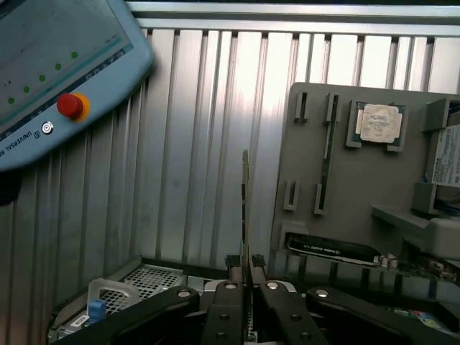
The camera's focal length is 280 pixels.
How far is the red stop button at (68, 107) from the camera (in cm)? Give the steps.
Real size ≈ 2.9 cm
Edges: (65, 116), (75, 95)
Apparent size = sqrt((75 - 65)^2 + (116 - 95)^2) = 23 px
Distance from the camera = focal length * real size / apparent size = 280 * 2.9 / 23 = 35.3 cm
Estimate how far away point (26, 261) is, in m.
0.427
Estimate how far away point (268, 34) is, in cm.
36.9
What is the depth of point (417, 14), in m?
0.338
